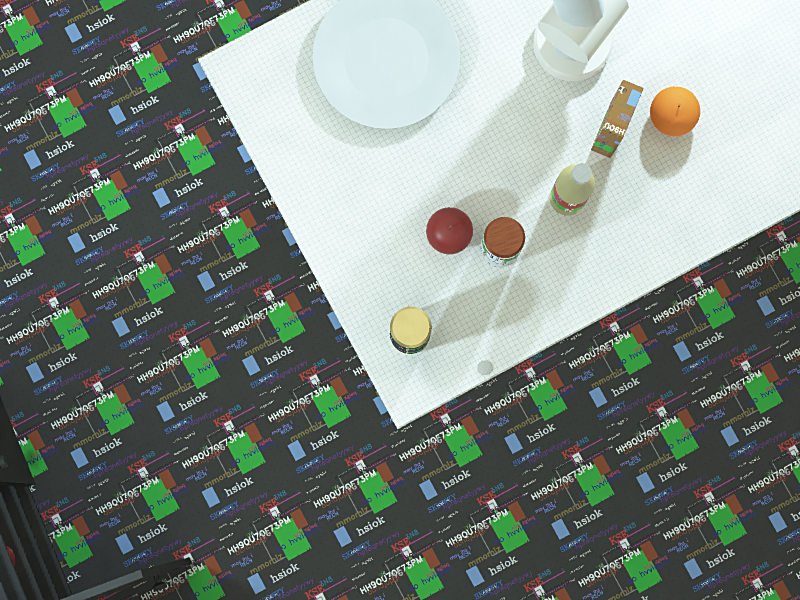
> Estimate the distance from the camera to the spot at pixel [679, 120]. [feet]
about 10.0 ft
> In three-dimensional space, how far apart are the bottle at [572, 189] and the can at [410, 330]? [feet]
about 1.1 ft
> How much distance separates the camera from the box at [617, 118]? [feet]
about 9.6 ft
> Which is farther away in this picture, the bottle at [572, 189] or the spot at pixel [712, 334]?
the spot at pixel [712, 334]
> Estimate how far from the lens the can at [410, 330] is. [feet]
about 9.7 ft
